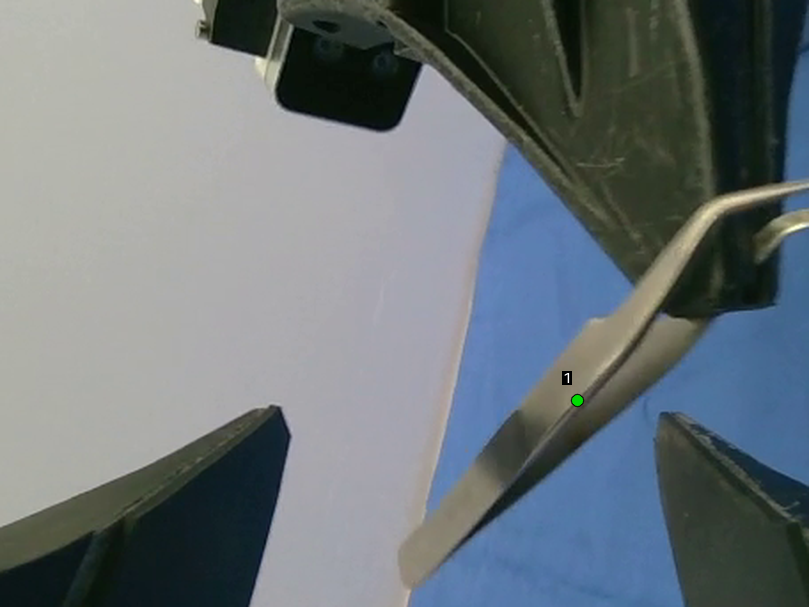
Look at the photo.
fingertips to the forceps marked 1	0.051 m.
